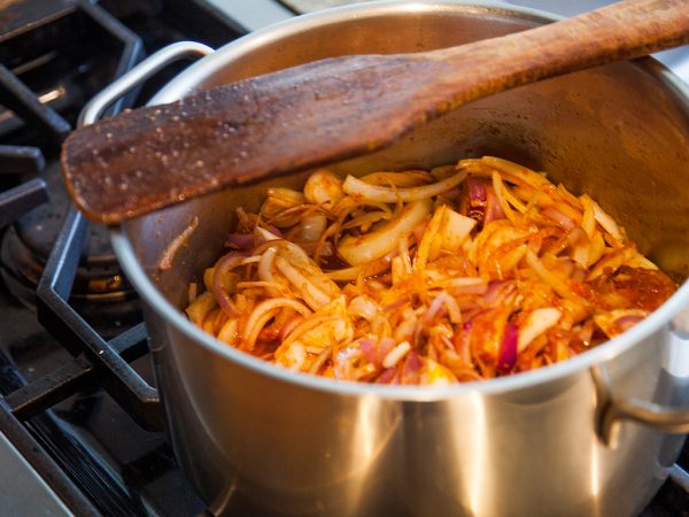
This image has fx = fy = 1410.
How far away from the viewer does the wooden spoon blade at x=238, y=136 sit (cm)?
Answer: 53.5
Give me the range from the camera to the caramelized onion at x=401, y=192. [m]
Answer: 0.648
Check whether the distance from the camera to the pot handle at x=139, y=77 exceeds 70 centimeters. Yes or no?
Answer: No
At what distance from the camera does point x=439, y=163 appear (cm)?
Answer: 67.6
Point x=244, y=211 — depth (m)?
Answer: 0.650
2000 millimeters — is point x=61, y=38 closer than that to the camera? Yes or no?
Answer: Yes
